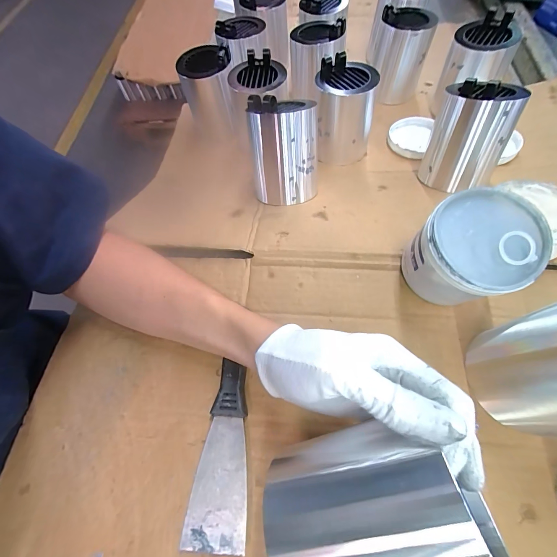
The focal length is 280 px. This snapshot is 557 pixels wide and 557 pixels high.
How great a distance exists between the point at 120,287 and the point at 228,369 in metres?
0.12

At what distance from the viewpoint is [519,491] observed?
0.22m

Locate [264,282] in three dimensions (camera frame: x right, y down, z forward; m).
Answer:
(-0.016, 0.004, 0.308)

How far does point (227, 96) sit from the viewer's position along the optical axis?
0.48 metres

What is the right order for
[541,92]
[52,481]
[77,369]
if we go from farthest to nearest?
1. [541,92]
2. [77,369]
3. [52,481]

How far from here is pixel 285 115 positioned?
309 mm

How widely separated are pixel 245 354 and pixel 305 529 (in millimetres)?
111

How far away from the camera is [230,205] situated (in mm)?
387

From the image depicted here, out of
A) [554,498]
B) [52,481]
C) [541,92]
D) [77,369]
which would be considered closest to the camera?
[554,498]

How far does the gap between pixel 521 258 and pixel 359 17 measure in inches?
31.64

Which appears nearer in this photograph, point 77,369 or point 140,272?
point 140,272

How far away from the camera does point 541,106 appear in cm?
45.7

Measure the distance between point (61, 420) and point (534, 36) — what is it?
994 mm

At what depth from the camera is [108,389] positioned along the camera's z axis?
0.28 metres

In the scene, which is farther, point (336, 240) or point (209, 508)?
point (336, 240)

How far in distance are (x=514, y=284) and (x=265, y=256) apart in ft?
0.72

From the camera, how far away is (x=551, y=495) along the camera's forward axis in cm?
21.6

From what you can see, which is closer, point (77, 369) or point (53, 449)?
point (53, 449)

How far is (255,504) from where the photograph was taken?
0.23 m

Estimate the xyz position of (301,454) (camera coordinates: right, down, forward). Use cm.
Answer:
(1.6, 11.8, 18.9)

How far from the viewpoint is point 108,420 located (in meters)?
0.27

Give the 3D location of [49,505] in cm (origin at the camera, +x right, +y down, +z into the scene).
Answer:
(-19.4, 19.3, 24.0)

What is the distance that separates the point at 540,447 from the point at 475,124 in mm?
335
